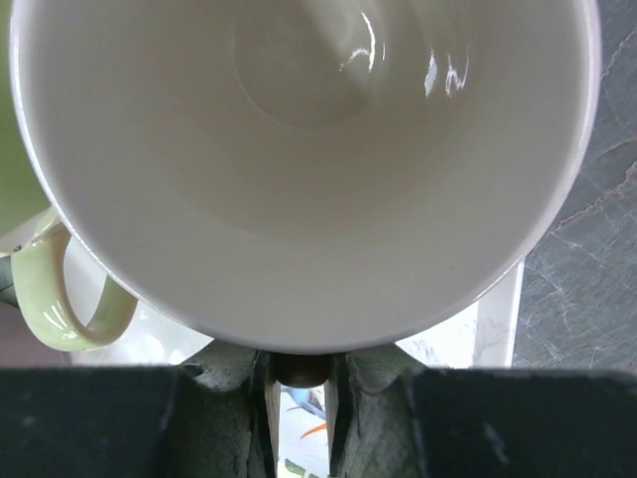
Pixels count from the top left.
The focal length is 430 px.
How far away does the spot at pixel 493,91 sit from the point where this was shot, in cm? 8.7 centimetres from the camera.
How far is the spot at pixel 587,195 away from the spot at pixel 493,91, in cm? About 12.4 centimetres, straight-line.
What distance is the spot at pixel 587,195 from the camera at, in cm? Roughly 18.2 centimetres from the viewpoint.
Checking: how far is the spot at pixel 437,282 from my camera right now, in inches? That's 3.3 inches.
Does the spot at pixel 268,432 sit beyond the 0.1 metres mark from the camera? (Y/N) N
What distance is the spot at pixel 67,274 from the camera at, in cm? About 20.1 centimetres from the camera.
